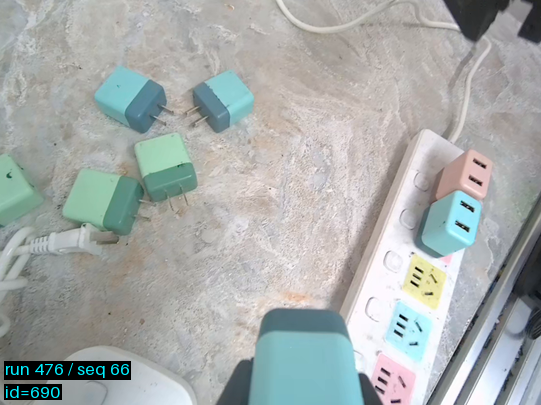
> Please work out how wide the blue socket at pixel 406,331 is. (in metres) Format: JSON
{"result_m": 0.036}
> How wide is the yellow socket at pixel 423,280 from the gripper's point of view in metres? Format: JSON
{"result_m": 0.035}
